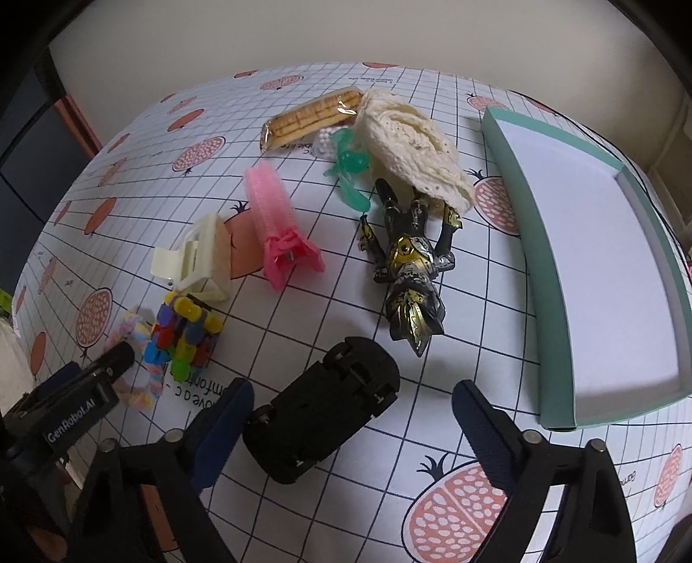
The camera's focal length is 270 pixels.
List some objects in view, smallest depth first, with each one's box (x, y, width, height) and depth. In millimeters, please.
1. black toy car: [243, 337, 157, 147]; 107 mm
2. black gold action figure: [360, 178, 101, 179]; 110 mm
3. colorful block toy: [143, 291, 80, 91]; 114 mm
4. cream knitted hat: [354, 89, 120, 126]; 124 mm
5. cream plastic toy chair: [151, 213, 80, 89]; 125 mm
6. pink hair clip: [244, 162, 81, 129]; 139 mm
7. green plastic toy: [324, 128, 46, 85]; 150 mm
8. packaged wafer biscuit: [260, 86, 102, 67]; 165 mm

